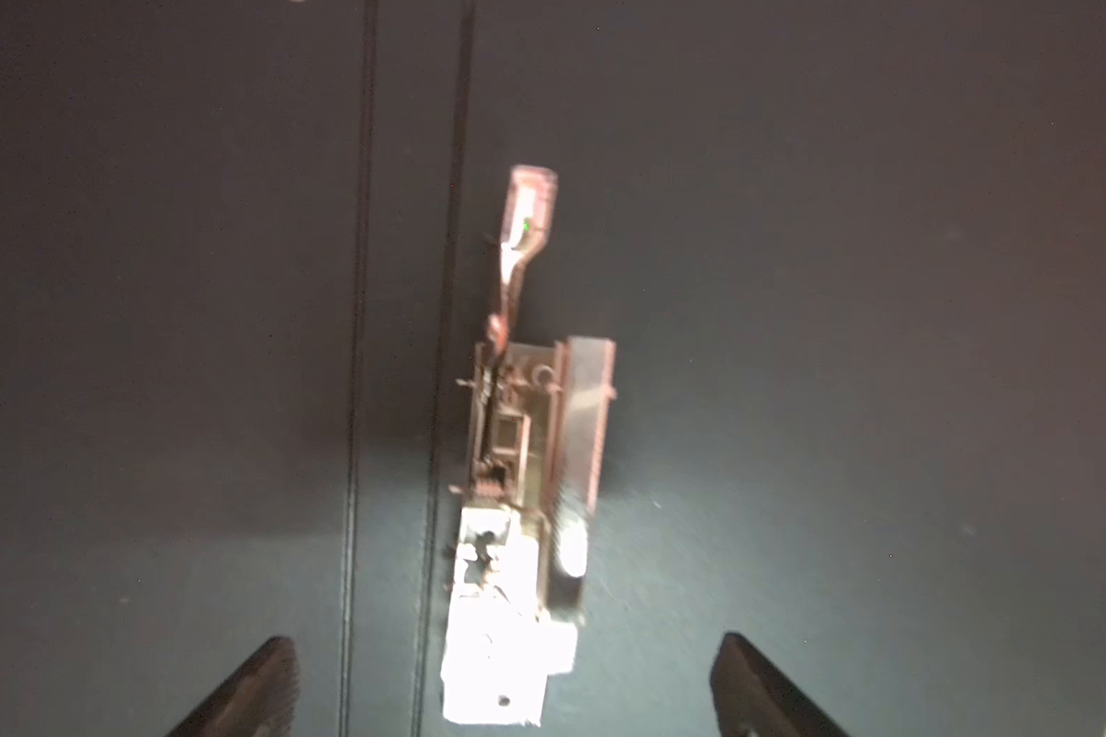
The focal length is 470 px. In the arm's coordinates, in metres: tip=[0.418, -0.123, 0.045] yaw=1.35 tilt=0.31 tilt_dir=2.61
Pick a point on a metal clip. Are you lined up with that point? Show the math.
Metal clip: at (542, 397)
Spot straight below the gripper: (480, 582)
Gap right in the image ≈ 0.015 m
Gap up in the image ≈ 0.047 m
Image right, in the arm's axes = (cos(yaw), sin(yaw)) = (cos(1.35), sin(1.35)) = (0.219, 0.976)
Image up, in the arm's axes = (-sin(yaw), cos(yaw)) = (-0.976, 0.219)
Move = gap right × image right + gap up × image up = 0.015 × (0.219, 0.976) + 0.047 × (-0.976, 0.219) = (-0.043, 0.025) m
New position = tip + move = (0.418, -0.123) + (-0.043, 0.025) = (0.375, -0.098) m
Distance to move = √((-0.043)² + 0.025²) = 0.050 m
Lined up (within 0.02 m)? 0.050 ≥ 0.02, so no
